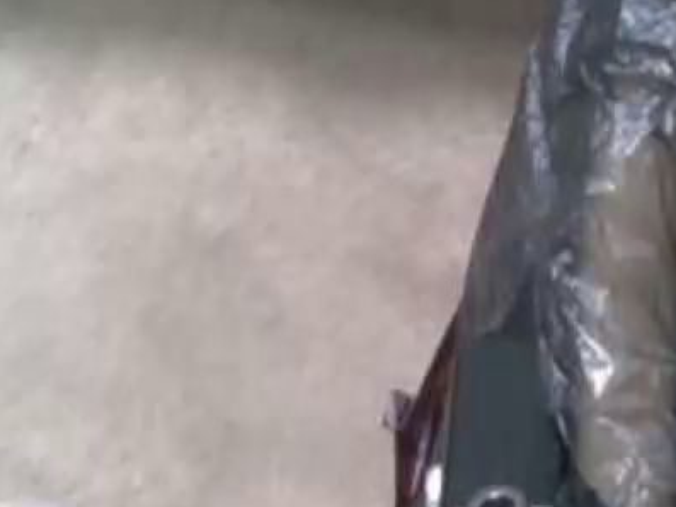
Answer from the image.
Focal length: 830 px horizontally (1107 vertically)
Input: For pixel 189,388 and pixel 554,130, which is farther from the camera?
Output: pixel 189,388
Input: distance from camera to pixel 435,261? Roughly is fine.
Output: 57 centimetres
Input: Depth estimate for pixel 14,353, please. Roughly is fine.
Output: 62 centimetres
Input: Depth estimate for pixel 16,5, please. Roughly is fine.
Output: 78 centimetres
